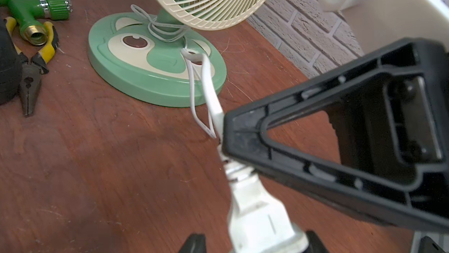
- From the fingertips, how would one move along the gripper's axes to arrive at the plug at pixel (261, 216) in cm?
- 0.2 centimetres right, 1.5 centimetres up and 0.4 centimetres back
